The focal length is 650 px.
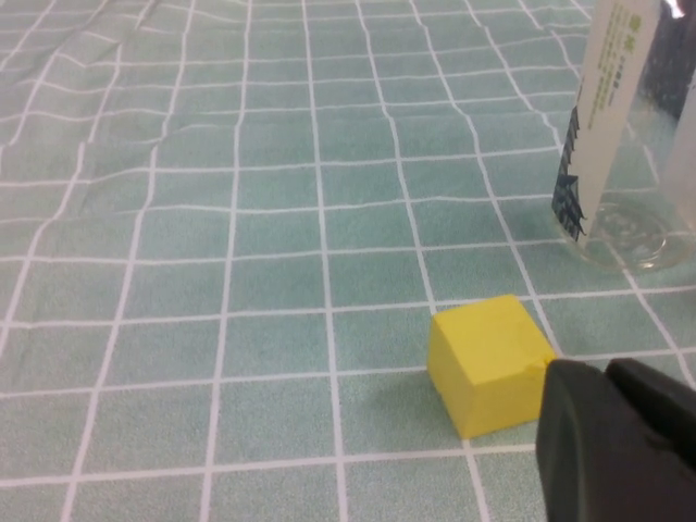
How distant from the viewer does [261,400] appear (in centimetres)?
26.2

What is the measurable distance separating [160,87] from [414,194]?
0.216m

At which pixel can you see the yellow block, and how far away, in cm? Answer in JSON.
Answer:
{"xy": [486, 364], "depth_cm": 22.7}

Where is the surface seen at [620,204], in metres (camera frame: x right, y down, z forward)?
(0.140, -0.033, 0.336)

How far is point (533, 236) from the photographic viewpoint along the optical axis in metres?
0.336

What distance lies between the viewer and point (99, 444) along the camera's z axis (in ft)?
0.817

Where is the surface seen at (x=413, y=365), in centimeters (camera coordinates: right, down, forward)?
(2.9, 4.0, 27.4)

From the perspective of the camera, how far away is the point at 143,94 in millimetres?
460

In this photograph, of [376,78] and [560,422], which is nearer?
[560,422]

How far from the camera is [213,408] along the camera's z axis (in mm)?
260

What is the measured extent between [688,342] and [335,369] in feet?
0.493

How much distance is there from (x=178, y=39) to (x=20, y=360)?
0.331 metres

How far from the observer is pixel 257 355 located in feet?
0.919

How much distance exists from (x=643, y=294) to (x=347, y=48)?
12.19 inches

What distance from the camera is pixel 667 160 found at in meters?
0.297

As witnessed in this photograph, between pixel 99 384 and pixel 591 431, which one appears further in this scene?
pixel 99 384

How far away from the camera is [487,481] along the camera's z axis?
0.235 m

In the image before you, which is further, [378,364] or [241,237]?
[241,237]
